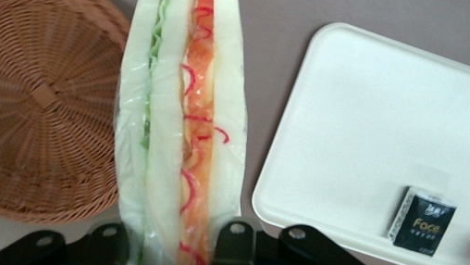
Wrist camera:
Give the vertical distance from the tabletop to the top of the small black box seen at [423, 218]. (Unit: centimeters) around 2.5 cm
